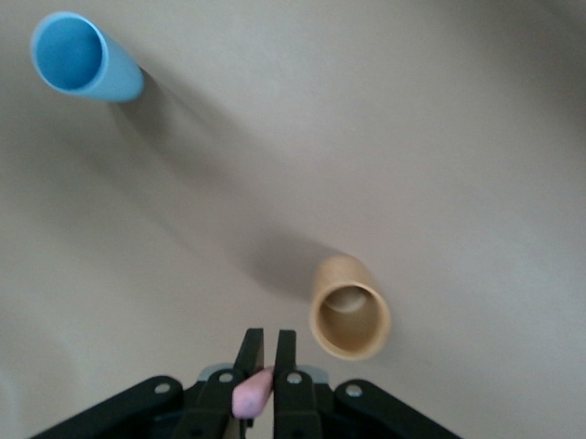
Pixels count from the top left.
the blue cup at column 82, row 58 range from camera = 42.6 cm
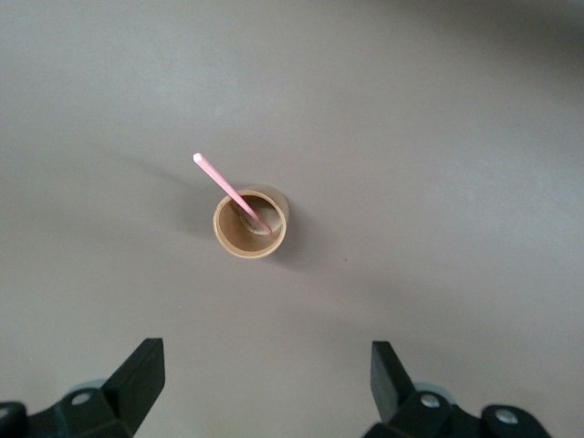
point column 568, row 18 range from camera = 47.5 cm
